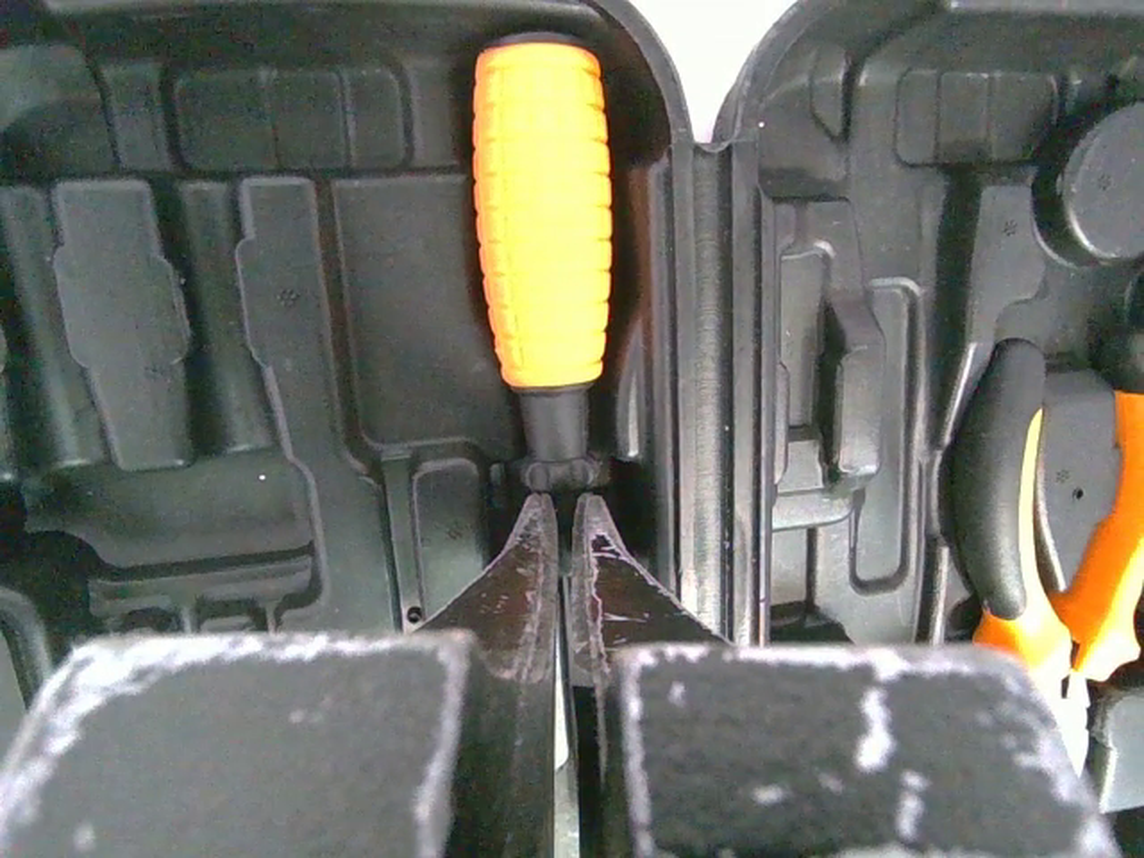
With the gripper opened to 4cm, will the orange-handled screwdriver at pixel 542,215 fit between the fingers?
yes
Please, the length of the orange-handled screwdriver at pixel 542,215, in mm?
My estimate is 76mm.
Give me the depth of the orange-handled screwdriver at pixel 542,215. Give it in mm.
Estimated at 116mm.
